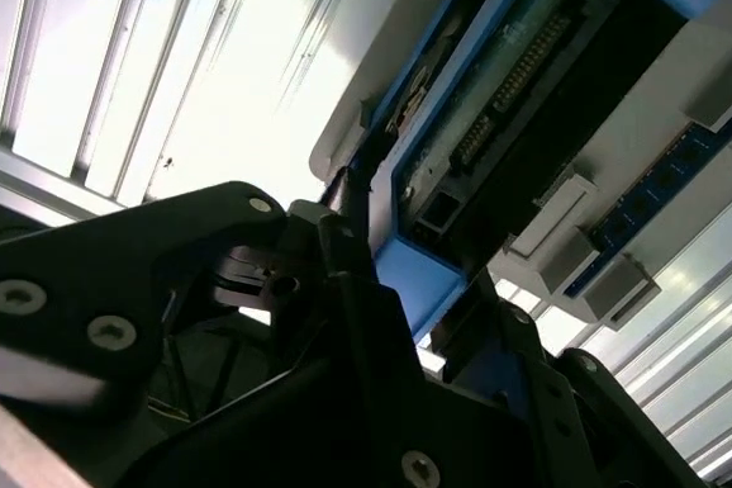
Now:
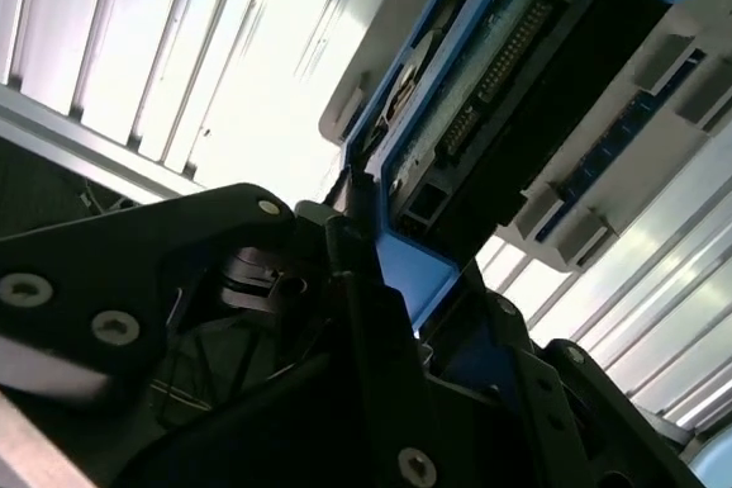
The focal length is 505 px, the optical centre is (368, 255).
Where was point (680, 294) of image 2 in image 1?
[719, 338]
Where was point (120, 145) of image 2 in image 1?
[63, 177]
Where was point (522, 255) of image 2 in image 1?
[541, 300]
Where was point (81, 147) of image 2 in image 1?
[14, 180]
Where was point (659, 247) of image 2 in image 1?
[697, 292]
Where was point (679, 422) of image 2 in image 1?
[704, 470]
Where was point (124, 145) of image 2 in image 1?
[67, 177]
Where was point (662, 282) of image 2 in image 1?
[698, 328]
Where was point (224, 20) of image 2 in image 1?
[186, 29]
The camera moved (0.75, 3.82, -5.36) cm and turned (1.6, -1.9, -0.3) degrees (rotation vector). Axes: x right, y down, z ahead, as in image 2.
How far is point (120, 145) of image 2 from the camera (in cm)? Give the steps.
Same point in image 1: (63, 177)
Lens distortion: small
Corrected for the turn = (63, 177) rotated by (-1.6, 1.9, 0.3) degrees = (87, 191)
Parallax in y = 191 − 145 = 46 px
Pixels from centre = 191 − 255 = -64 px
Depth = (focal length × move down − pixels from centre × move ahead) / parallax = (505 × 3.82 − (-64) × (-5.36)) / 46 = (1929.1 − 343.04) / 46 = 1586.06 / 46 = 34.5 cm
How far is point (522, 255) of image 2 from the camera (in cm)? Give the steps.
Same point in image 1: (541, 300)
Lens distortion: small
Corrected for the turn = (541, 300) rotated by (-1.6, 1.9, 0.3) degrees = (560, 316)
Parallax in y = 316 − 255 = 61 px
Pixels from centre = 316 − 255 = 61 px
Depth = (focal length × move down − pixels from centre × move ahead) / parallax = (505 × 3.82 − 61 × (-5.36)) / 61 = (1929.1 − (-326.96)) / 61 = 2256.06 / 61 = 37.0 cm
